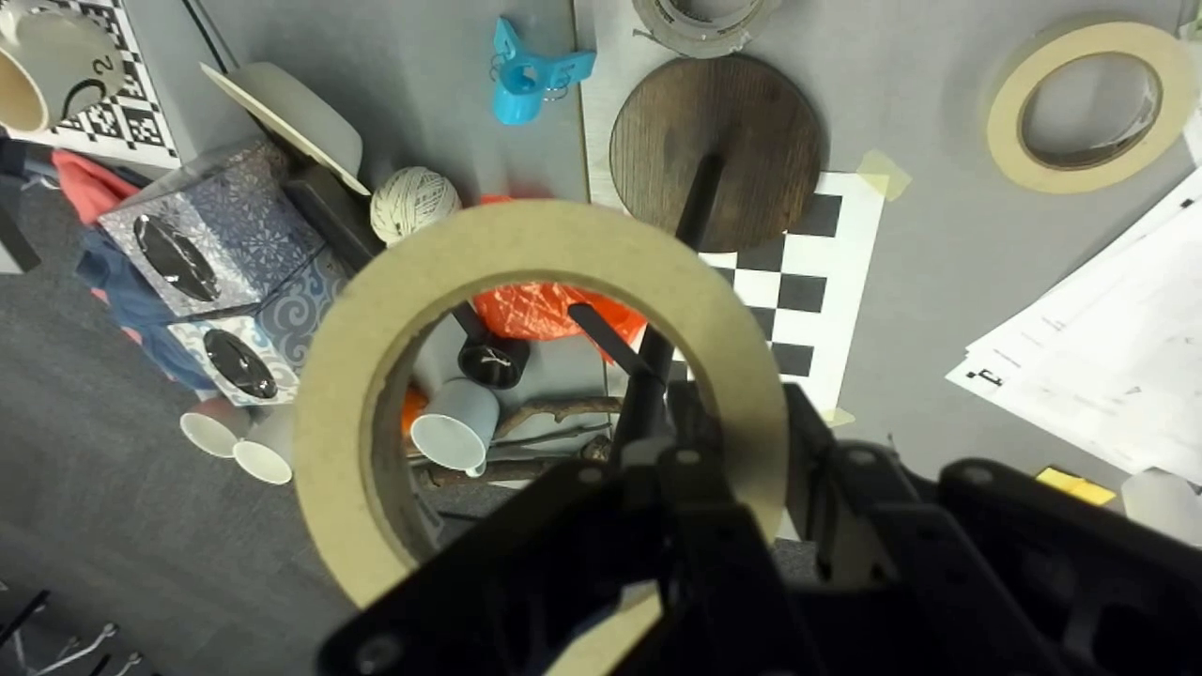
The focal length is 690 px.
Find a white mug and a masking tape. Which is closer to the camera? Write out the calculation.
White mug: at (453, 428), depth ≈ 79.0 cm
Masking tape: at (1078, 172), depth ≈ 48.2 cm
Depths: 48.2 < 79.0
Answer: masking tape
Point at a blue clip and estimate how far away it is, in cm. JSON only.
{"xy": [531, 73], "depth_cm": 49.6}
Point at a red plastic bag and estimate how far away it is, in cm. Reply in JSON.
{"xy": [519, 308], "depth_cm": 69.3}
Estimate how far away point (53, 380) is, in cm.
252.1
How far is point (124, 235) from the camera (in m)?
0.62
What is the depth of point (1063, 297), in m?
0.57
